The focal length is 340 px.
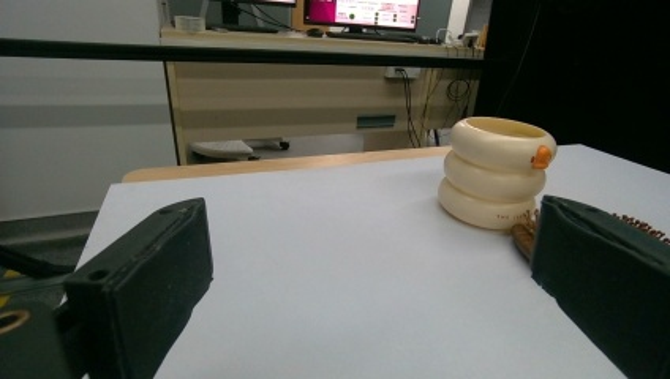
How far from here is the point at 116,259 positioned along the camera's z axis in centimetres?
6.1

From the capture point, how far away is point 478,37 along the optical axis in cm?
171.4

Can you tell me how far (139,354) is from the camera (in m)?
0.06

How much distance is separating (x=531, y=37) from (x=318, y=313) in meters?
1.54

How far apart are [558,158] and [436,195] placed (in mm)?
323

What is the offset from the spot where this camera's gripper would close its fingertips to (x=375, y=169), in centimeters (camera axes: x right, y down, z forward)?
(4.7, -3.4, 37.3)

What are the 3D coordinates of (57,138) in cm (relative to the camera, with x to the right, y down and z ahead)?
(-97.5, -17.9, 119.4)

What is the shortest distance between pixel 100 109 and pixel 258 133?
22.80 inches

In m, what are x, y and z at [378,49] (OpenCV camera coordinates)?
(0.192, -0.606, 1.486)

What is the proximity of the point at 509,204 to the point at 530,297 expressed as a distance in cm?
10.6

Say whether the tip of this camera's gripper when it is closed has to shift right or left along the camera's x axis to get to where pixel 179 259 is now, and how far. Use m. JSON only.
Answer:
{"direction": "left", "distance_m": 0.045}

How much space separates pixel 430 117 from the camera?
1769 millimetres

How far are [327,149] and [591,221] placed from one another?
7.465 feet

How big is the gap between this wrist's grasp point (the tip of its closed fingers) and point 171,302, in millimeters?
63

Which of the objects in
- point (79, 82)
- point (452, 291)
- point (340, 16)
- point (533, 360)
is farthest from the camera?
point (340, 16)

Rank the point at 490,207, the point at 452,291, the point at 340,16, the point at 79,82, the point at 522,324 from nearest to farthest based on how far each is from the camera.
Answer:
the point at 522,324
the point at 452,291
the point at 490,207
the point at 79,82
the point at 340,16

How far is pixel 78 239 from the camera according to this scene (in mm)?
1339

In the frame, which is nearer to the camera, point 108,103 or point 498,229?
point 498,229

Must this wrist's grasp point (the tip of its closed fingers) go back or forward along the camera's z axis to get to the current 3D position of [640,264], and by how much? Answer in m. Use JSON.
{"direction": "back", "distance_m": 0.050}

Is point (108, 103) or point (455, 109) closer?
point (108, 103)

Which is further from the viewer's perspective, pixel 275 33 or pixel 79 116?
pixel 275 33

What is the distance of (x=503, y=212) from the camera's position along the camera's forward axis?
1.125 feet

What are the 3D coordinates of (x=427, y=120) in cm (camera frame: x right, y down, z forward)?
(48.2, -35.4, 177.4)

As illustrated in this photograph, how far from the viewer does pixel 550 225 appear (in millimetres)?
83

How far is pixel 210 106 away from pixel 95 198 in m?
0.57

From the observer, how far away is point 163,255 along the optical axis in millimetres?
69

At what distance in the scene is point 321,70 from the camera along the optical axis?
1459 mm
